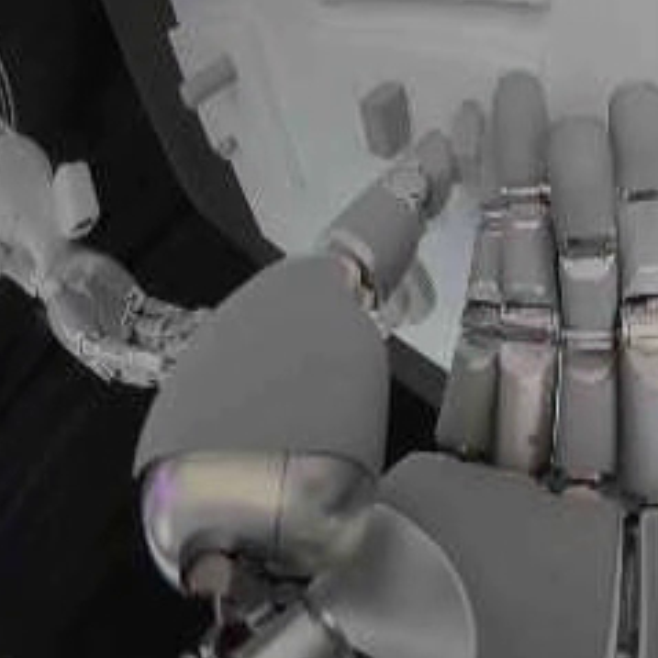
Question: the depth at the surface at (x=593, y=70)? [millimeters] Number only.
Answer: 84

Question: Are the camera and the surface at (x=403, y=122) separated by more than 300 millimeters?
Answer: No

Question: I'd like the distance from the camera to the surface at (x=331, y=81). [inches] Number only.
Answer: 7.0

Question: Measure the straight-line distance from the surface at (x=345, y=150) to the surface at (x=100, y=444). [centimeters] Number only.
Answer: 98.7

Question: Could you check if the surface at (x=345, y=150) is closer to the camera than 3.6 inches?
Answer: No

